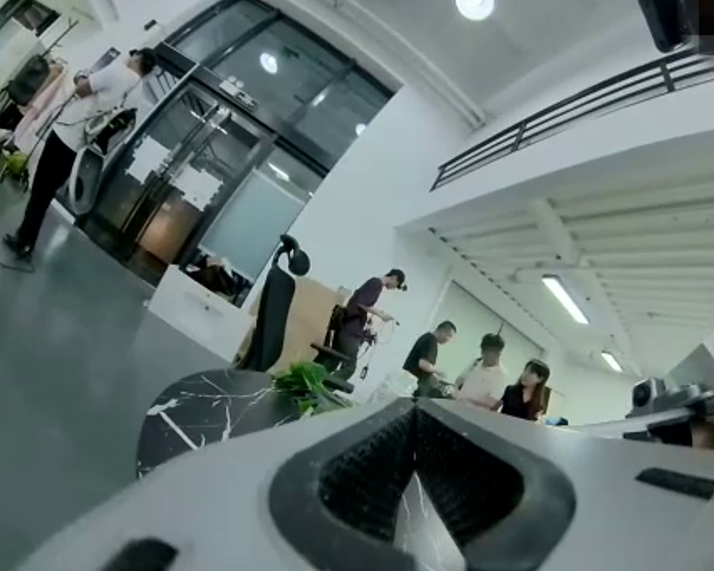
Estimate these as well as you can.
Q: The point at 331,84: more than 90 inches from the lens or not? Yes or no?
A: Yes
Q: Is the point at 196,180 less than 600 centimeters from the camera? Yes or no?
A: Yes
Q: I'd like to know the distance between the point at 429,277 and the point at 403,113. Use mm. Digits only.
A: 2638
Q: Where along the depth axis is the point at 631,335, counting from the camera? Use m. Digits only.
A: 2.529
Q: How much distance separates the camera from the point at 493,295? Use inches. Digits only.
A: 158.4
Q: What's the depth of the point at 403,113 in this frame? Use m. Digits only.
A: 3.438
